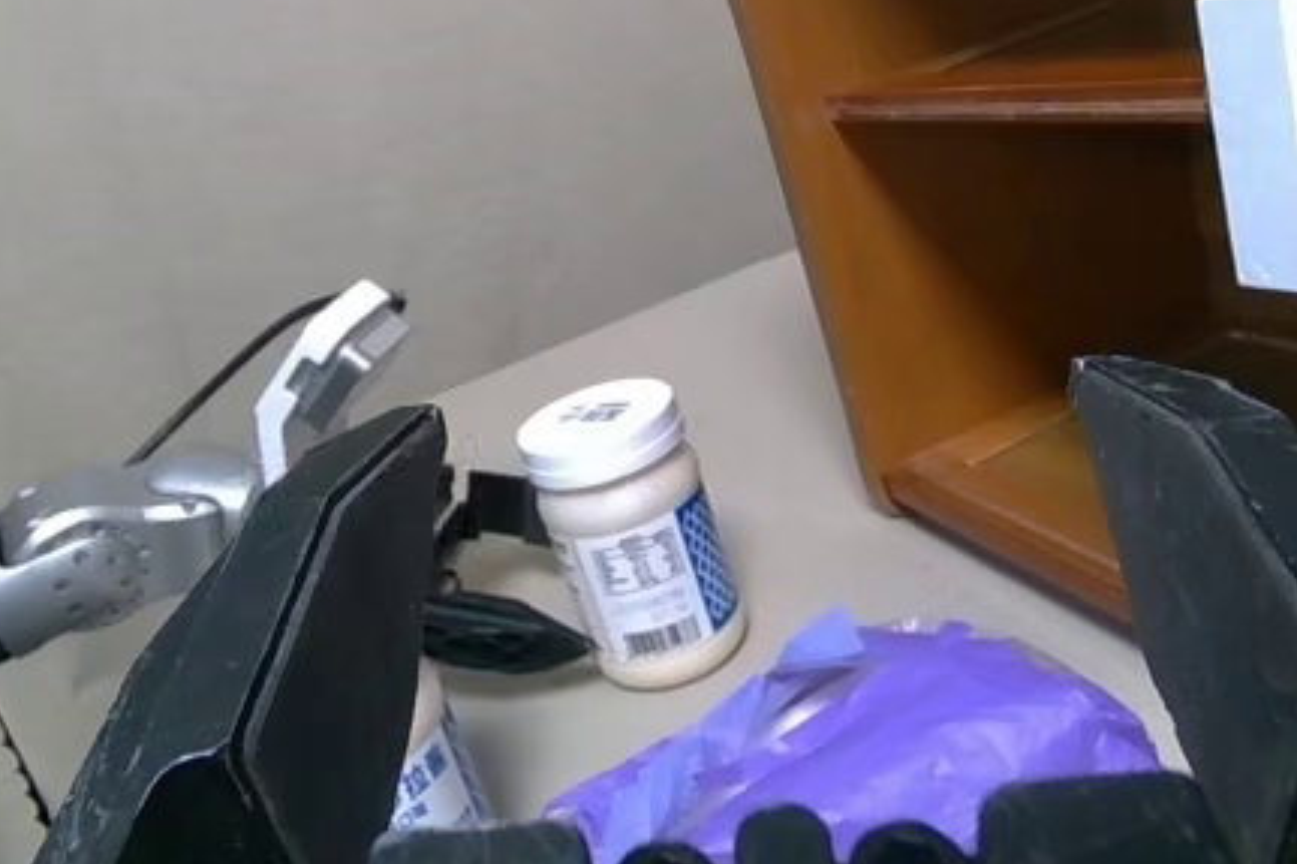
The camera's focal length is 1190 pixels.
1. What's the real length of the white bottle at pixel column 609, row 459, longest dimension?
About 10.7 centimeters
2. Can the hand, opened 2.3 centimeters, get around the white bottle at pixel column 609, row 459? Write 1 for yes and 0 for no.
0
